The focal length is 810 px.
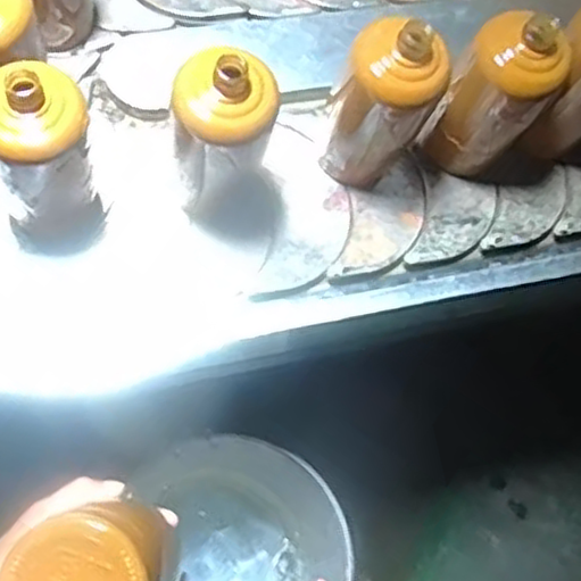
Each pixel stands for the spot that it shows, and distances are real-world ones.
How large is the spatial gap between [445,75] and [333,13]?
23.8cm

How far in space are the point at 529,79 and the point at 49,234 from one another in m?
0.418

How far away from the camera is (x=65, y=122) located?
562mm

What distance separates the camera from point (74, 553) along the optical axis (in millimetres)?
406

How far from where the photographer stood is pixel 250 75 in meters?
0.587

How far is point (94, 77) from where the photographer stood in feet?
2.489

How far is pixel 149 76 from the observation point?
2.512ft

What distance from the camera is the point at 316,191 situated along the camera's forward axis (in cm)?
75.5

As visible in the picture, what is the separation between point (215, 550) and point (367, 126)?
2.490 ft

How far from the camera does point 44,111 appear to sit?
0.560 metres

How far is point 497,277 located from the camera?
0.738m

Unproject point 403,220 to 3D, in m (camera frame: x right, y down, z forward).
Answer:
(0.104, -0.066, 0.760)

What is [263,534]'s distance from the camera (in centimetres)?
119.1

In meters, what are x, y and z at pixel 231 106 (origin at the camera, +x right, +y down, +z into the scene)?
(-0.045, -0.139, 0.603)

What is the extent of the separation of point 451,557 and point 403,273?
74.9 centimetres

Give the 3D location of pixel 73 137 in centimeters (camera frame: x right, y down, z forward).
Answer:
(-15.5, -11.0, 56.9)

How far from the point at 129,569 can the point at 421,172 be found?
50.4cm
